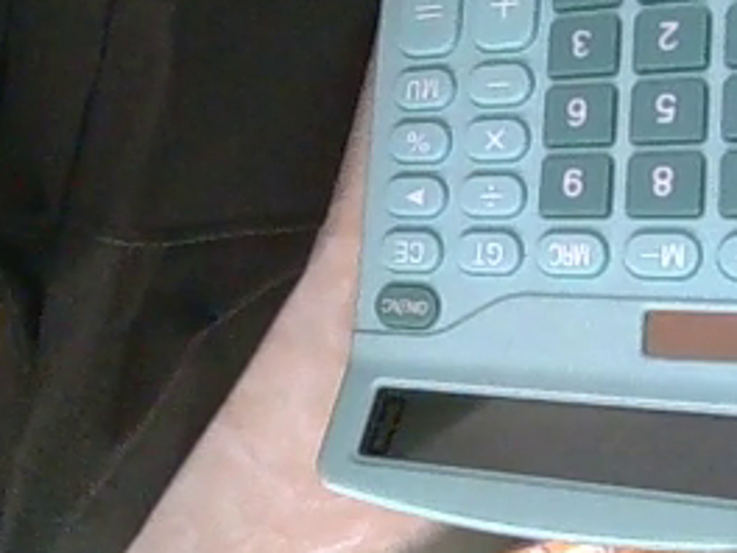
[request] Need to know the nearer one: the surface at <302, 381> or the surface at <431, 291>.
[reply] the surface at <431, 291>
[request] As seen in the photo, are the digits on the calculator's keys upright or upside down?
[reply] Upside down
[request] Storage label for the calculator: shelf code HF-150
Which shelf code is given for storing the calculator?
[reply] The calculator's shelf code is HF-150.
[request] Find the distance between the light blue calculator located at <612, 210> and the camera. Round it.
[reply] approximately 10 in
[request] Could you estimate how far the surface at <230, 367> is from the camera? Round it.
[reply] approximately 12 in
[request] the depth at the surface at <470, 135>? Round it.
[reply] approximately 11 in
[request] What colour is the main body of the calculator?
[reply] Light blue
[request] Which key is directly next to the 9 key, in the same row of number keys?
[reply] The 8 key is next to the 9 key.
